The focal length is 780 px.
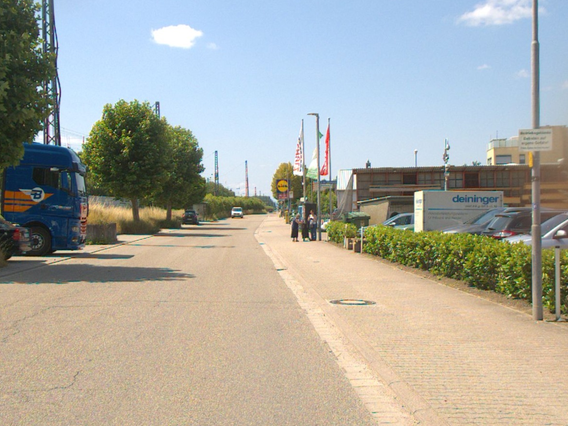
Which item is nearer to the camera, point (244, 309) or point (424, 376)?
point (424, 376)

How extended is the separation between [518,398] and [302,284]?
415 inches

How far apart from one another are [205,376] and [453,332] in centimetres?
387

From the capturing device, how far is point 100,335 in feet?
31.7

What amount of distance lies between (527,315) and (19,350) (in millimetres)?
7134

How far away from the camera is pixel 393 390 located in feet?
22.5

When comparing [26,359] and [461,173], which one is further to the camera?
[461,173]

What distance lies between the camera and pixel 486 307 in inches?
490

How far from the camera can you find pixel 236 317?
1158cm

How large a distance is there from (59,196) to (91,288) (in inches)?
470

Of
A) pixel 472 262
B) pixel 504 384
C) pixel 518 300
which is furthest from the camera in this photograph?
pixel 472 262

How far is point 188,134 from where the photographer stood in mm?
73575

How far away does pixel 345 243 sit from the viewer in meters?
34.0

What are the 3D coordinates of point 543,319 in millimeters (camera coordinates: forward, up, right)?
(11191, -1429, 3652)

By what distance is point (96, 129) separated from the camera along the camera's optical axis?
5328 cm

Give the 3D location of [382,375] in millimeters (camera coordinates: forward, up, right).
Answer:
(7526, -1480, 938)

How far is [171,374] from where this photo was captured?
24.5 feet

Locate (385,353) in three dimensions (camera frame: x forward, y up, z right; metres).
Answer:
(8.47, -1.45, 1.09)

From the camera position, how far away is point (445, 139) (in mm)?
44457

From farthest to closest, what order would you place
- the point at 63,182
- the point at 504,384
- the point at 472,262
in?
the point at 63,182 → the point at 472,262 → the point at 504,384

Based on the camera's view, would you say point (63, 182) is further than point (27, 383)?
Yes

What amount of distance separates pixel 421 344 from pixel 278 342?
170 cm

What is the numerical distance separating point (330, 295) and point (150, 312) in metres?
3.71
